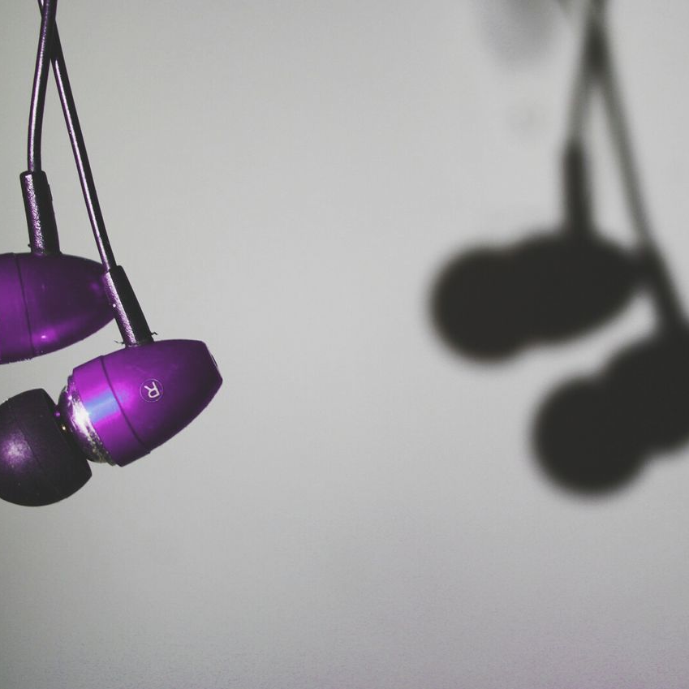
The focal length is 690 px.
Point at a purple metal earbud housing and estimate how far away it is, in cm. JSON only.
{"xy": [137, 397], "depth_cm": 6.8}
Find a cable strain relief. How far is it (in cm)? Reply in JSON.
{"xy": [40, 213], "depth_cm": 7.3}
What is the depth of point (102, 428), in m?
0.07
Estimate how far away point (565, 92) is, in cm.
10.8
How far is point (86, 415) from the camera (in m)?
0.07
